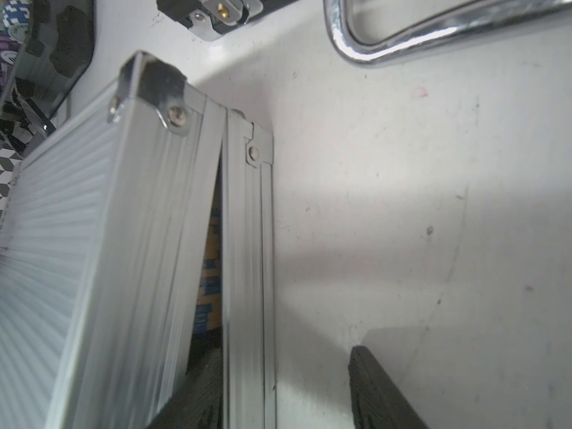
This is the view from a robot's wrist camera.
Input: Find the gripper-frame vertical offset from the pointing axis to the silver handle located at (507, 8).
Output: up by 10.4 centimeters
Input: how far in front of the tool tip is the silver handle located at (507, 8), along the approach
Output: around 2.0 centimeters
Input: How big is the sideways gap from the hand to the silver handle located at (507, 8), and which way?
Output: right by 6.0 centimeters
